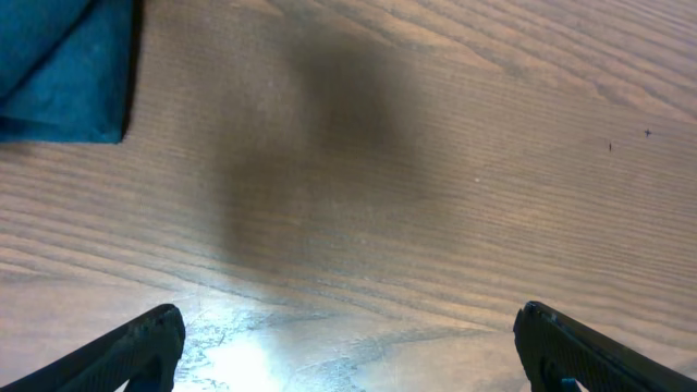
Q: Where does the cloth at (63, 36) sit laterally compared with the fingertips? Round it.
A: 5 inches to the left
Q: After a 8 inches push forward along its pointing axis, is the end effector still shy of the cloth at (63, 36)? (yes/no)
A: no
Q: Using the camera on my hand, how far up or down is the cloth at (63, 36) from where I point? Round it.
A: 3 inches up
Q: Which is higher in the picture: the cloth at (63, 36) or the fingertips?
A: the cloth at (63, 36)
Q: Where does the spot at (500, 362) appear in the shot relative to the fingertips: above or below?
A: below
